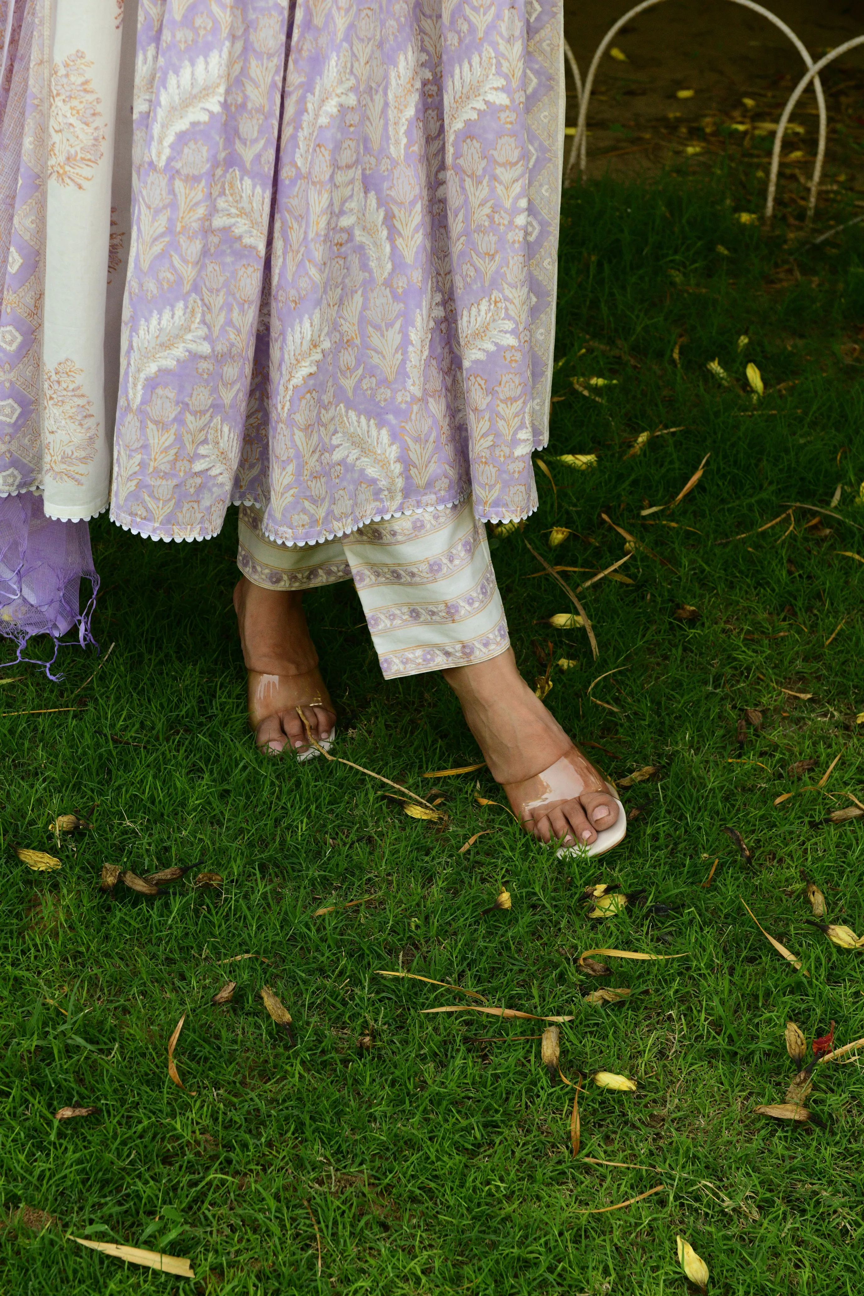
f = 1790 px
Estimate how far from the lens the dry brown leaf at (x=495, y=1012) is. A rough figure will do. Approximately 1.7m.
